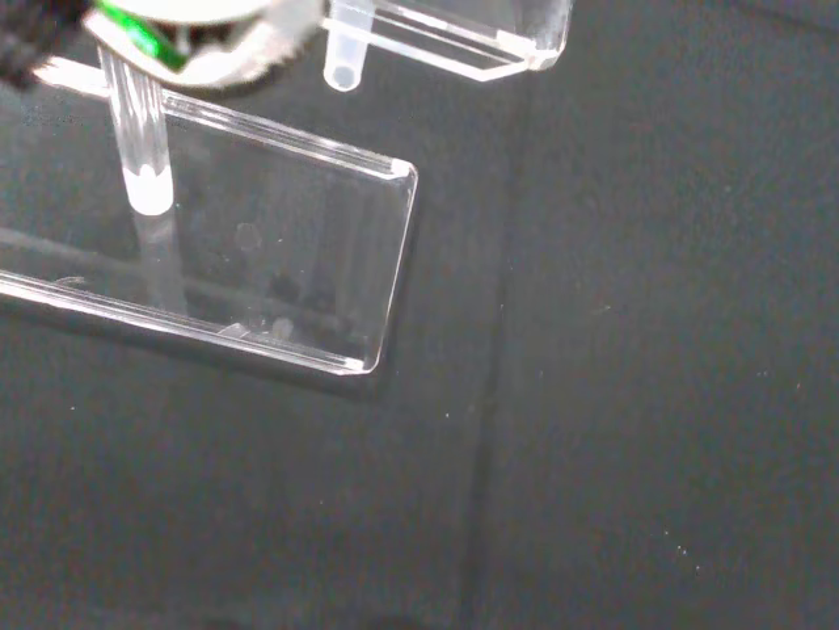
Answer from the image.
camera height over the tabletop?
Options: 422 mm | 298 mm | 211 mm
298 mm

